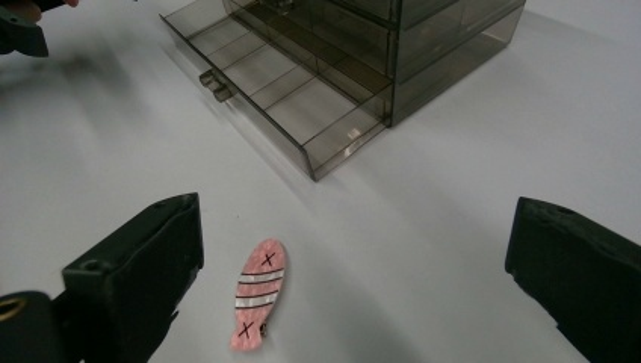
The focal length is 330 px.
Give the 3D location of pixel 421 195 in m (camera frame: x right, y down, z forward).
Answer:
(0.058, 0.008, 0.189)

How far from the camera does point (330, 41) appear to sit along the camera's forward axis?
0.727ft

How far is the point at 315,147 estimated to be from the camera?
0.623 ft

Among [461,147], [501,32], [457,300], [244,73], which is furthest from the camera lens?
[244,73]

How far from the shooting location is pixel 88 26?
1.235ft

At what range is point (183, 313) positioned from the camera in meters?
0.168

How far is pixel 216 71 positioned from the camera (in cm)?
23.9

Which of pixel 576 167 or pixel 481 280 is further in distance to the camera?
pixel 576 167

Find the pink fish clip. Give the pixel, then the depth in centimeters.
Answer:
(257, 301), 16.2 centimeters

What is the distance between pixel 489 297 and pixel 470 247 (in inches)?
0.99

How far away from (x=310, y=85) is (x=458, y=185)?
0.135 meters

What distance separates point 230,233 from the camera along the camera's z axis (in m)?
0.192

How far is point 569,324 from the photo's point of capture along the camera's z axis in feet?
0.235

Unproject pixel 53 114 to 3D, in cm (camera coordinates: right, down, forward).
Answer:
(-23.3, -5.9, 28.6)

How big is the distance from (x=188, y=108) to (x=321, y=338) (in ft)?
0.668

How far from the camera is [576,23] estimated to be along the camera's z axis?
0.259 m

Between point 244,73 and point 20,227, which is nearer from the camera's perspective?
point 20,227
